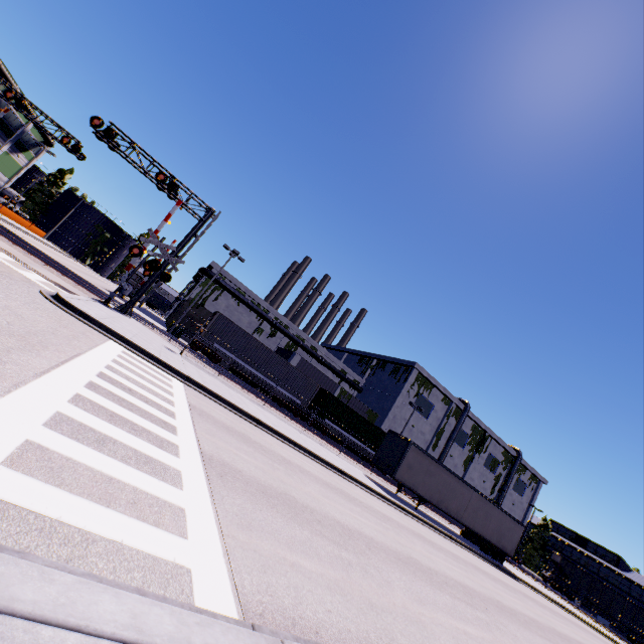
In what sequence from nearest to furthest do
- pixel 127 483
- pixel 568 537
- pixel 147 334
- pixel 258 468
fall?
pixel 127 483 < pixel 258 468 < pixel 147 334 < pixel 568 537

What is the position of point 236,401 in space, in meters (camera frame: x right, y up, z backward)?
(-3.94, -3.71, -14.94)

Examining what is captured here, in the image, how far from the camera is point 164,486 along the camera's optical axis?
4203 millimetres

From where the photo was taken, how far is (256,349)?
2955 centimetres

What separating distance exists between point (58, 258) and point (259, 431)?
38856 millimetres

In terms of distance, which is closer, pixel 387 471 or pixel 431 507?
pixel 387 471

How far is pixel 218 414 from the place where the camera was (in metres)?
11.1

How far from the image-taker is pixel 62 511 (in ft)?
8.97

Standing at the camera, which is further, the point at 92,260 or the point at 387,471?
the point at 92,260

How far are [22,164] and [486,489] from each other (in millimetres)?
97222

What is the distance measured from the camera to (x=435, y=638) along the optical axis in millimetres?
5137

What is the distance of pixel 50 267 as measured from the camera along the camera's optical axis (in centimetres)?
1936

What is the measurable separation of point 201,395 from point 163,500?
28.9 ft

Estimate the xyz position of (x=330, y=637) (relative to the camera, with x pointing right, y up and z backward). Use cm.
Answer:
(9, -338, -345)

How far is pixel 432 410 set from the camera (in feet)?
164

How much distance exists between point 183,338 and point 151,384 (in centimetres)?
3361

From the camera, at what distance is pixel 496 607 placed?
10500 millimetres

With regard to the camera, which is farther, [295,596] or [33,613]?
[295,596]

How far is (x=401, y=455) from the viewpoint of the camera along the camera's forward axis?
2225 cm

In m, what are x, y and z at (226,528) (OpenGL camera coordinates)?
(-1.24, -2.69, -4.19)

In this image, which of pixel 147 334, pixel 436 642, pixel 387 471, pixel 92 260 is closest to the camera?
pixel 436 642

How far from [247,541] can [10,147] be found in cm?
7212

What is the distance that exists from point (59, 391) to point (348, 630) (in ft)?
16.7
